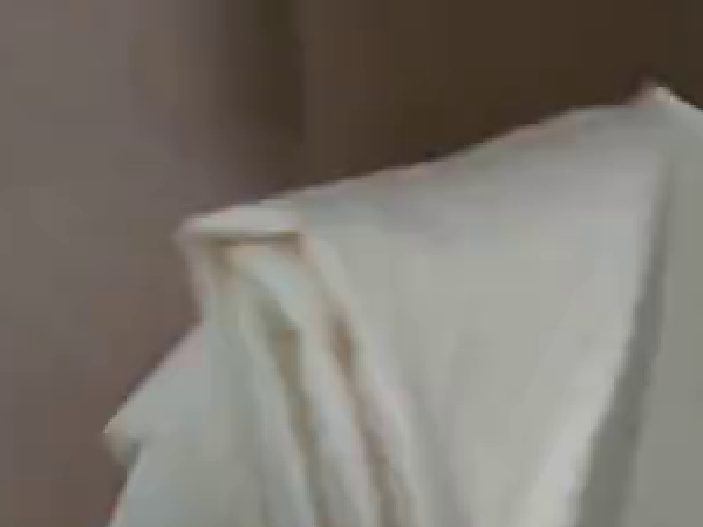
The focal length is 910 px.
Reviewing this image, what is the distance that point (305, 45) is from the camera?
0.262 meters

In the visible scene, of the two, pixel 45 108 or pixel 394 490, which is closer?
pixel 394 490

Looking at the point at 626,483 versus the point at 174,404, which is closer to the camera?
the point at 174,404

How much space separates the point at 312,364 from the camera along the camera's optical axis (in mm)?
132

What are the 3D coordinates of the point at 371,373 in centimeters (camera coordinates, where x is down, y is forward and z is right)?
(1.6, 13.3, 0.3)

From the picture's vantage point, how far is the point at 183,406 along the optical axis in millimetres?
136

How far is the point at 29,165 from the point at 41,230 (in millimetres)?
19

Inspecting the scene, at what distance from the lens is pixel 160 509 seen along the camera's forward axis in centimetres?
13.3

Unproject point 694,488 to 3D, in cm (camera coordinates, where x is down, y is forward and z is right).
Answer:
(6.0, 23.0, 9.2)

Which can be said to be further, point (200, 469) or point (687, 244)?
point (687, 244)

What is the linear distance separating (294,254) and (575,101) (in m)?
0.150

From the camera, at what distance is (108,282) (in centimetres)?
28.8

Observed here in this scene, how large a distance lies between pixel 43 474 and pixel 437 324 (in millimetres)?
201

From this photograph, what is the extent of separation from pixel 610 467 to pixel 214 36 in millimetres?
157

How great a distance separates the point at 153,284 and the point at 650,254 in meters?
0.149

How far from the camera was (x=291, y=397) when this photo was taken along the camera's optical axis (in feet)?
0.433

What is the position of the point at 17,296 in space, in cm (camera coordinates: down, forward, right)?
(1.1, 29.0, -9.8)

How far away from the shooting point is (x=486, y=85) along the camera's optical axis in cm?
26.3

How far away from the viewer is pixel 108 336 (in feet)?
0.965

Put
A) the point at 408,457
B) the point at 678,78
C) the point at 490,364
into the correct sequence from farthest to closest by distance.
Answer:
the point at 678,78 → the point at 490,364 → the point at 408,457

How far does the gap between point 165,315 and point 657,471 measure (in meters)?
0.155

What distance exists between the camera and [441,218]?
0.544 feet

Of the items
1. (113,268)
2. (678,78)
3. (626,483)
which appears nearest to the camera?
(626,483)
